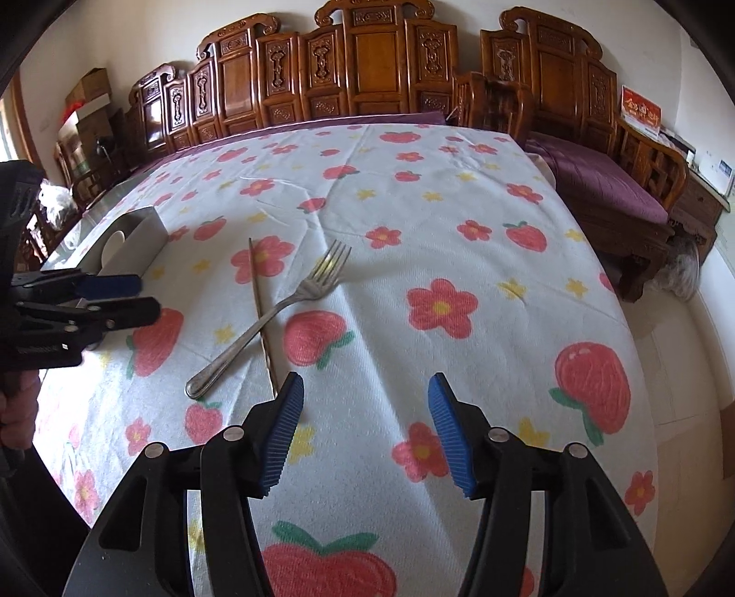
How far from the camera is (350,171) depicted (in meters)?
0.377

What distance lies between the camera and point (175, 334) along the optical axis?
21.5cm

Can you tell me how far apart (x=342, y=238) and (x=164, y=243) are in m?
0.261

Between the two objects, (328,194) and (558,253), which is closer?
(558,253)

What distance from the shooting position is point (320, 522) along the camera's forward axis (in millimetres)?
124

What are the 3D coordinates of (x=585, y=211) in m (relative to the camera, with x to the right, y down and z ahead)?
(0.624, -0.279, 0.589)

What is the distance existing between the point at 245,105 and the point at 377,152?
116.3cm

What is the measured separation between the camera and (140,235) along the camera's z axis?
266 mm

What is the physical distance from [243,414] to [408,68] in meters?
1.304

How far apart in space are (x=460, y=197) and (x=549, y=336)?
203mm

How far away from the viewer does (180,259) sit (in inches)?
11.31

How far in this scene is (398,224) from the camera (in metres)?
0.281

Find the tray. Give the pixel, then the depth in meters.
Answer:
(147, 234), 0.277 meters

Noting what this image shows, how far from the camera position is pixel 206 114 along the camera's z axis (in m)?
1.081

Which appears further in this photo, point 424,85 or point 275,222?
point 424,85

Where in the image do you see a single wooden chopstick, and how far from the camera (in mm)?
(258, 303), 228 mm

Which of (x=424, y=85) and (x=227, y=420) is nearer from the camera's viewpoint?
(x=227, y=420)

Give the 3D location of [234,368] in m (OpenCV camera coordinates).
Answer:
(-0.098, 0.043, 0.190)

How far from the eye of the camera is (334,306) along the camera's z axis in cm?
22.0
